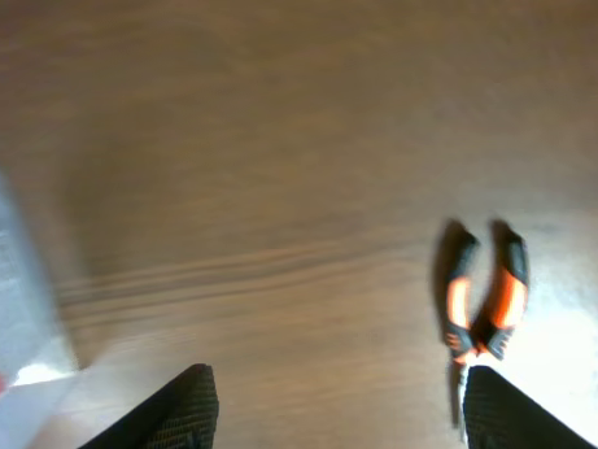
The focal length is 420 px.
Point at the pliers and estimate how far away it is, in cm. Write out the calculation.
Location: (478, 336)
Edges: (446, 332), (511, 332)
Size in pixels = 511 - 446 = 65 px
Physical size ~ 4.4 cm
Distance = focal length * physical size / size in pixels = 420 * 4.4 / 65 = 28.4 cm
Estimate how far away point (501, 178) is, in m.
0.269
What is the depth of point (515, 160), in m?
0.266
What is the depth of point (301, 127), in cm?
26.0
